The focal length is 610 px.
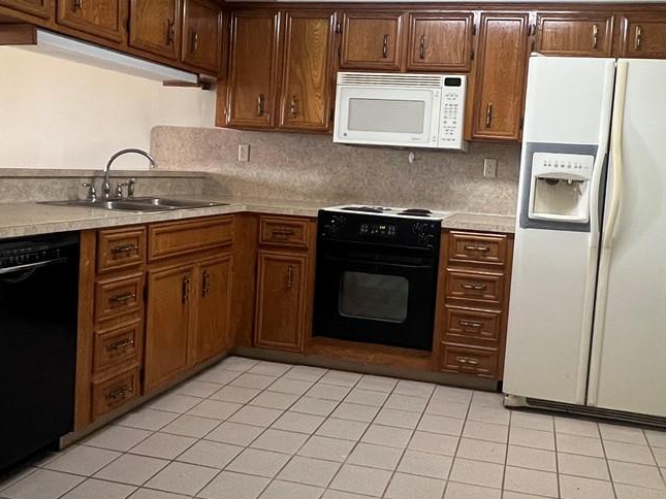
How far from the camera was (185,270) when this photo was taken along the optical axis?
3.08 metres

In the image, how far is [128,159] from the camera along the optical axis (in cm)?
459

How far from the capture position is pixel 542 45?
323 cm

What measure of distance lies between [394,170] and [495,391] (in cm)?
148

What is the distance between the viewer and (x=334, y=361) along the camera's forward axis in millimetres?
3558

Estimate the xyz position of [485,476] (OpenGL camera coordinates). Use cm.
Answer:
(59, -87, -234)

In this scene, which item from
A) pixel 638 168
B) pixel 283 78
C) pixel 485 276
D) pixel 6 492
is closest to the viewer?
pixel 6 492

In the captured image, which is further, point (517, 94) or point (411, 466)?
point (517, 94)

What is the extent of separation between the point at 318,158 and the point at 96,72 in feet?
6.04

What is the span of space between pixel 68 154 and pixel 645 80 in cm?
404

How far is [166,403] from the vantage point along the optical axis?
3011 mm

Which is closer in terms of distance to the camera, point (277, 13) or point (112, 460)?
point (112, 460)

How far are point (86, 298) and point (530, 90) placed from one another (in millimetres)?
2120

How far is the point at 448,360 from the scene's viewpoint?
329cm

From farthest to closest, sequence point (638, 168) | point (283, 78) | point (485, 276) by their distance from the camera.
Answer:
point (283, 78)
point (485, 276)
point (638, 168)

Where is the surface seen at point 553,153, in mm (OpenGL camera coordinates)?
(1046, 456, -2764)

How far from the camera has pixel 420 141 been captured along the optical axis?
342 centimetres

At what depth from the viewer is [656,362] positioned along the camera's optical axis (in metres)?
2.72

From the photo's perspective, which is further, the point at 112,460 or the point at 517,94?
the point at 517,94

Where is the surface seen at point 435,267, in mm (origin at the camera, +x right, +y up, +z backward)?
(556, -96, -3250)

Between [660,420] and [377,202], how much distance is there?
2.02m

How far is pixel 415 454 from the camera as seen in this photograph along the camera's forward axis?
251 cm

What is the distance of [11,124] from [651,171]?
448 cm
